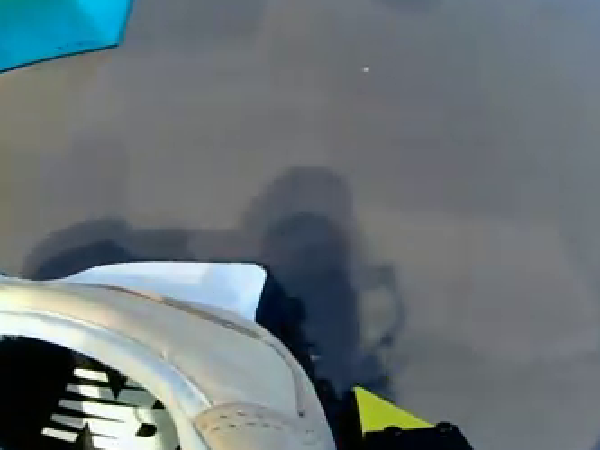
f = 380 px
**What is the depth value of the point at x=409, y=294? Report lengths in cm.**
~30.4 cm

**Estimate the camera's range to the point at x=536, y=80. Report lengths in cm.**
~31.7 cm

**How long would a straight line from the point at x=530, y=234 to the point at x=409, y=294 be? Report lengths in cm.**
~13.1 cm

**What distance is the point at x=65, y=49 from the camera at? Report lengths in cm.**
~31.0 cm

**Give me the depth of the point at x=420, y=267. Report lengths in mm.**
~305 mm

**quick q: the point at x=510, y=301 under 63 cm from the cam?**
Yes

